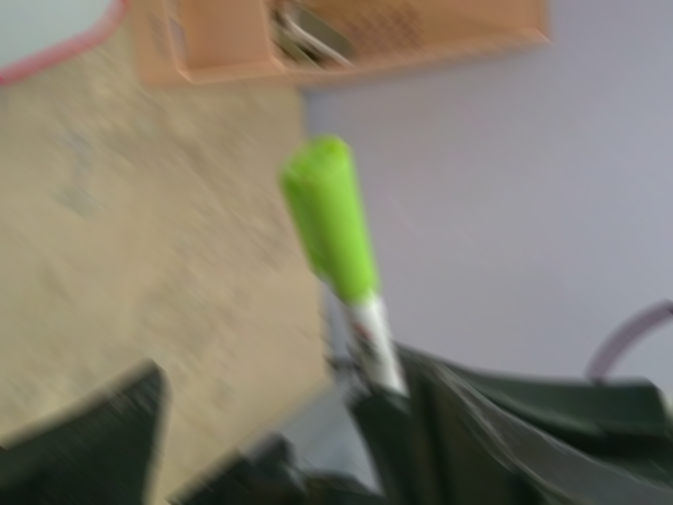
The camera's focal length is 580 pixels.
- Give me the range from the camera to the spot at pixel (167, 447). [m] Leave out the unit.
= 0.456
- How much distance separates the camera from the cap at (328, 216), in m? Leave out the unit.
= 0.119
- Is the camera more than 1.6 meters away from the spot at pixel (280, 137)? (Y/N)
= N
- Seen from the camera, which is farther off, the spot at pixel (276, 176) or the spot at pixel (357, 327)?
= spot at pixel (276, 176)
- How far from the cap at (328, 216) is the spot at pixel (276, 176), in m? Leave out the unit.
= 0.528
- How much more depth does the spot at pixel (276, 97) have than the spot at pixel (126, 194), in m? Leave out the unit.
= 0.215
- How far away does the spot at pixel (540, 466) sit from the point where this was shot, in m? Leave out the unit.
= 0.084
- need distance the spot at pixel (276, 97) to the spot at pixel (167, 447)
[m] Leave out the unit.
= 0.387
